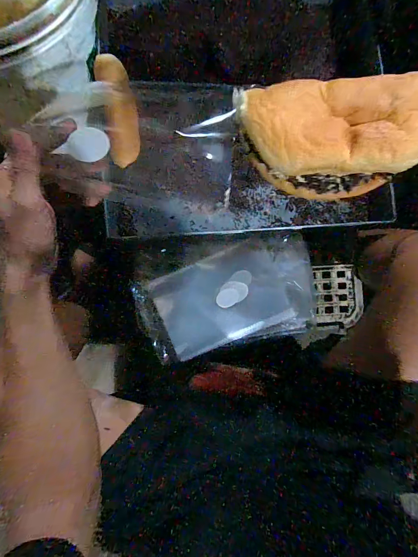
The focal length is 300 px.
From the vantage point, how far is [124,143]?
0.496 metres

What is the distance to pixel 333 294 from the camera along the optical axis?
21.44 inches

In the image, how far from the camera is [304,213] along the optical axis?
21.54 inches

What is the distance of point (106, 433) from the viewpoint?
0.385 meters

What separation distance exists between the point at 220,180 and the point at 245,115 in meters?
0.353

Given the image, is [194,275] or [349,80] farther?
[194,275]

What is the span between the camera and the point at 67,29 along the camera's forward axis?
0.419m

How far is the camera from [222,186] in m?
0.554

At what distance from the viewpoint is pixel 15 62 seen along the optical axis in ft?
1.345

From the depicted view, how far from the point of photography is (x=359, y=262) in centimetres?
53.9

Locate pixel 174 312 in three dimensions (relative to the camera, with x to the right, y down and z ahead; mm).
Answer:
(-60, 59, 530)

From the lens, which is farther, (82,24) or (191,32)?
(191,32)

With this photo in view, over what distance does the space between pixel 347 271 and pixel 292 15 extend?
484mm

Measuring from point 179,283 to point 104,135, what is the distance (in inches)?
10.41

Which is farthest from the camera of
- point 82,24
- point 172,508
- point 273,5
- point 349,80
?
point 273,5

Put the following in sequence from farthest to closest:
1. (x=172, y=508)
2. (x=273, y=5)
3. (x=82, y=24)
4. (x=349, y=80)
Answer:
(x=273, y=5) → (x=82, y=24) → (x=172, y=508) → (x=349, y=80)

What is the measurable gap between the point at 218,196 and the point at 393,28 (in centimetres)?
40.4

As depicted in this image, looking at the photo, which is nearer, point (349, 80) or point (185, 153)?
point (349, 80)

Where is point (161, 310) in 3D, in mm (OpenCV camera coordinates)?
(-82, 56, 526)

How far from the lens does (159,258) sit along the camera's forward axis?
527mm

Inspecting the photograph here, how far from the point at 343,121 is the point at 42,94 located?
44.3cm

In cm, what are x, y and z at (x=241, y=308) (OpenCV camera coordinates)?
(5.7, 5.3, 54.0)

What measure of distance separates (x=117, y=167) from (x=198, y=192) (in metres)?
0.143
